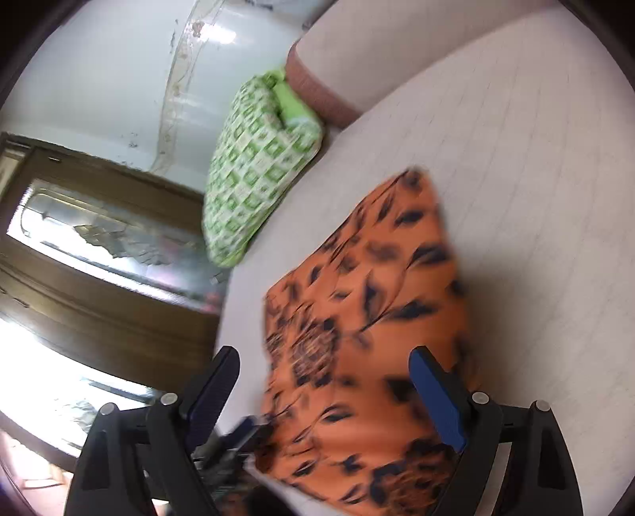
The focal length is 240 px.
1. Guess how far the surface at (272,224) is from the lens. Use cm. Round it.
The camera is 60 centimetres from the surface at (272,224).
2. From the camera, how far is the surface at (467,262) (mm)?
About 170 millimetres.
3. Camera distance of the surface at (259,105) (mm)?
459 millimetres.
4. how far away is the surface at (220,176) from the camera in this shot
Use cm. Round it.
Somewhere near 56 centimetres.
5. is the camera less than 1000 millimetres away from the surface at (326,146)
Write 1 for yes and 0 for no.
1
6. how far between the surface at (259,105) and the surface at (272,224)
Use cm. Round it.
Estimated: 31 centimetres.
